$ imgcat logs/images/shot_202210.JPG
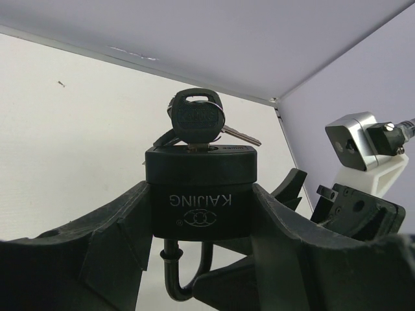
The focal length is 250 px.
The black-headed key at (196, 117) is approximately 27mm in width.
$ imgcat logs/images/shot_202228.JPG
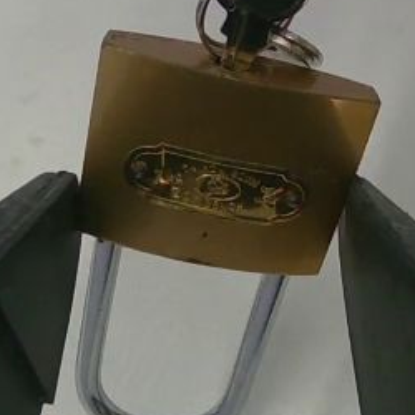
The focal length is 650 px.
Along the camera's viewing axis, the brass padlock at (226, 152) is 129mm out.
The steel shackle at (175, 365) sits 297mm from the camera.
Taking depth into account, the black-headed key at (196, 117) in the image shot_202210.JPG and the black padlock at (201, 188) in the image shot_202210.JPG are 37mm apart.
